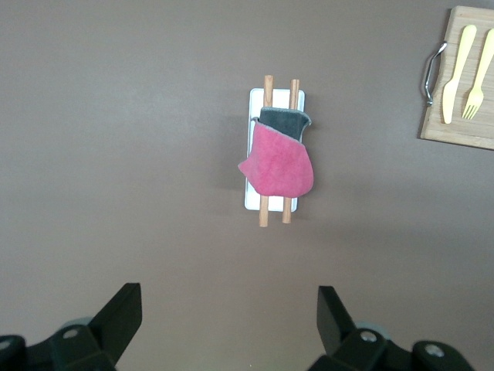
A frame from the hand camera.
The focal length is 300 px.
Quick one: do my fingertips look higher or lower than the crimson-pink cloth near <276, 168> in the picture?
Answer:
lower
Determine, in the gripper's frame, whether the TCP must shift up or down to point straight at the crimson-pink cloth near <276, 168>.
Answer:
up
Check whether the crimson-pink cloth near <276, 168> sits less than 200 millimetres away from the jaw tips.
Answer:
nope
